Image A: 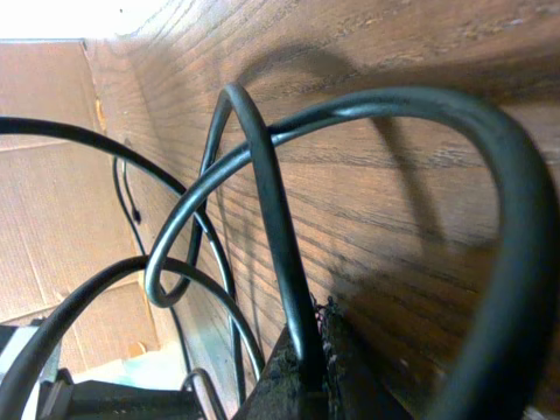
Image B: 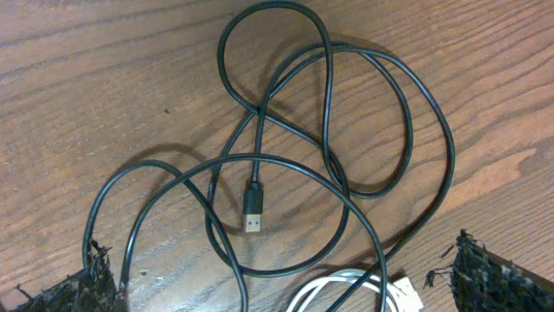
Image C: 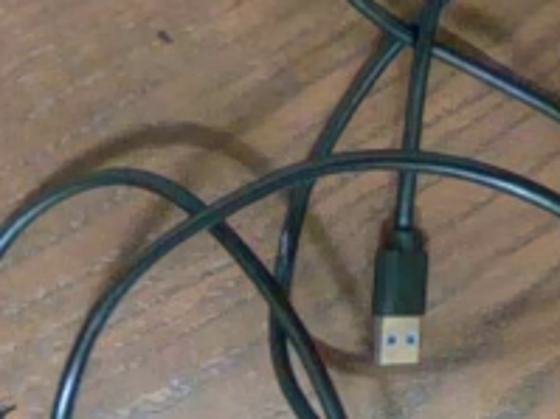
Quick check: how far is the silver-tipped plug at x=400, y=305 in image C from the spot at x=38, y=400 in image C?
9.8 cm.

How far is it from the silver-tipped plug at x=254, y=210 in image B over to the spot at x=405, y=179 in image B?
12.1 cm.

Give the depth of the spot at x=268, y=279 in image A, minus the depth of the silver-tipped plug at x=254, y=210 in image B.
-8.8 cm.

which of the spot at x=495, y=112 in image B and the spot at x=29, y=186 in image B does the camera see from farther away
The spot at x=495, y=112 in image B.

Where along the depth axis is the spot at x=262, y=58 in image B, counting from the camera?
25.8 cm.

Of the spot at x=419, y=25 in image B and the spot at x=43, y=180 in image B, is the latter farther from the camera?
Nope.

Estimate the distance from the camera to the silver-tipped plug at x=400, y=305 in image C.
24.5 cm.

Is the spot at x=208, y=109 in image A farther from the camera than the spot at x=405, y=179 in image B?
Nope.

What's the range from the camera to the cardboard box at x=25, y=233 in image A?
91.8 cm.

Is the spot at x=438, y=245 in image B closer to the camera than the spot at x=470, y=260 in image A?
Nope.

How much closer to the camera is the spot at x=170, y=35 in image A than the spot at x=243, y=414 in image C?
6.6 cm.

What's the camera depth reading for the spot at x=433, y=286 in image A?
6.2 cm.

